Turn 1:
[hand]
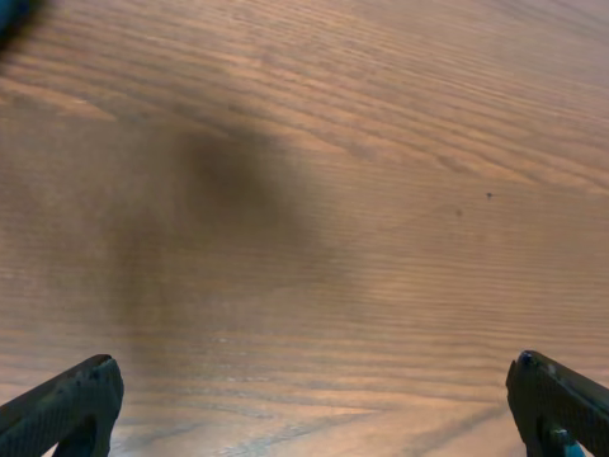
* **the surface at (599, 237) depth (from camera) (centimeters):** 36.5
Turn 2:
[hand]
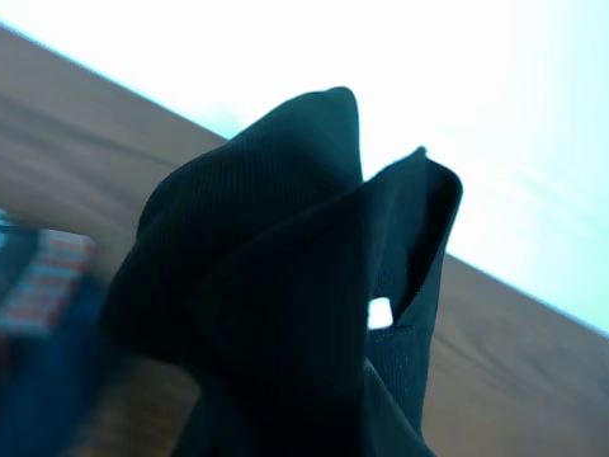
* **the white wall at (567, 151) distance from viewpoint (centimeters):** 37.7
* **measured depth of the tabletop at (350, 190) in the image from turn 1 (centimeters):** 30.3
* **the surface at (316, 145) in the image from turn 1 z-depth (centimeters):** 30.5
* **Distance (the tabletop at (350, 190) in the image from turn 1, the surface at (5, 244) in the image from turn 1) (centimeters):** 21.4
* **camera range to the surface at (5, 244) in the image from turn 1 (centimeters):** 22.9
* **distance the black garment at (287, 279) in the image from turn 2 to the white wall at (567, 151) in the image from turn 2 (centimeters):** 39.3
